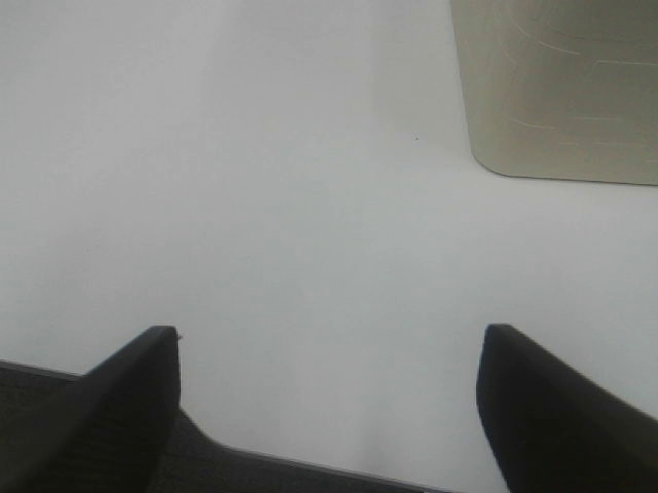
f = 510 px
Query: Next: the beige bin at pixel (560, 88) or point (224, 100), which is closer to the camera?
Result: the beige bin at pixel (560, 88)
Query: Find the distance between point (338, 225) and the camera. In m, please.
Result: approx. 0.382 meters
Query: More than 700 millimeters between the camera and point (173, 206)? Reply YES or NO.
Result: NO
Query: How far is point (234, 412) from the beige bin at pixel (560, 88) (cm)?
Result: approx. 28.4 centimeters
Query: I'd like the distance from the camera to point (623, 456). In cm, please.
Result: approx. 6.9 centimeters
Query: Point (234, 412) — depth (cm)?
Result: approx. 31.0 centimeters
